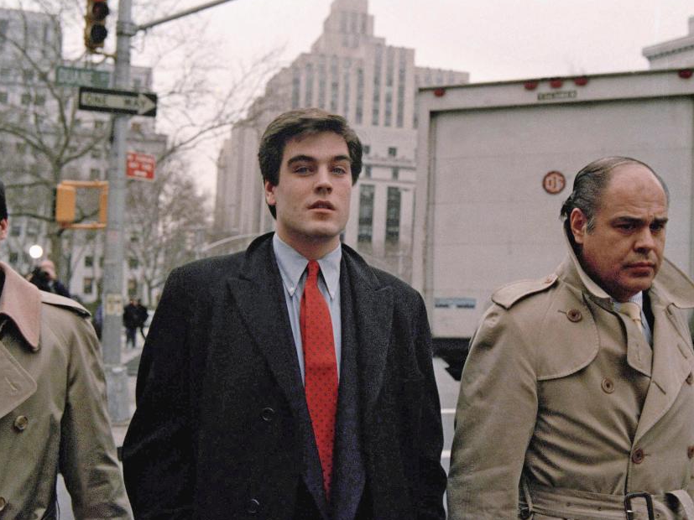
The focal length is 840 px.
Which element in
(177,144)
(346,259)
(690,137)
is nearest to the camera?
(346,259)

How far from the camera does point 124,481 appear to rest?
2.60m

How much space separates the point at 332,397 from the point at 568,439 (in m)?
0.74

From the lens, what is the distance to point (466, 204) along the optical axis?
26.8 ft

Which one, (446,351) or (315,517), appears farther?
(446,351)

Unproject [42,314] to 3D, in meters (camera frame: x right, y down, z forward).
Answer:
(-0.98, 0.18, 2.72)

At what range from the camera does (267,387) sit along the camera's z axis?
2528 mm

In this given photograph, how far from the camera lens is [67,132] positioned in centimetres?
2222

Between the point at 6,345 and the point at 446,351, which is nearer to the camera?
the point at 6,345

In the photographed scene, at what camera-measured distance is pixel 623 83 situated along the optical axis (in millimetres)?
7436

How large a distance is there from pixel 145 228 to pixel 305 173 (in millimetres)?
47393

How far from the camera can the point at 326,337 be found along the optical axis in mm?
2638

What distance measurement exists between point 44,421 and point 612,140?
20.3 ft

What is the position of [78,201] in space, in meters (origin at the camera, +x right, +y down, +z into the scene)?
(-11.92, -2.59, 37.39)

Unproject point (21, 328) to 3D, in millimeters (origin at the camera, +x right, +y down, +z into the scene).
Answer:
(-994, 209, 2576)

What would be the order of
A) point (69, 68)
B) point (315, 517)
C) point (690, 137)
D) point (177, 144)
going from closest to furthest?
point (315, 517) < point (690, 137) < point (69, 68) < point (177, 144)

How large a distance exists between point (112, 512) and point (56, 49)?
20.4 m

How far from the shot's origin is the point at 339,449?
2.52m

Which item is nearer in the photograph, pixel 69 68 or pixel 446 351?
pixel 446 351

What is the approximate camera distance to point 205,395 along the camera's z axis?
2554 millimetres

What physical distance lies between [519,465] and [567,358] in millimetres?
365

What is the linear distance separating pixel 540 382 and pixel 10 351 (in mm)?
1642

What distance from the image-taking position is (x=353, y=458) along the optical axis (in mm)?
2524
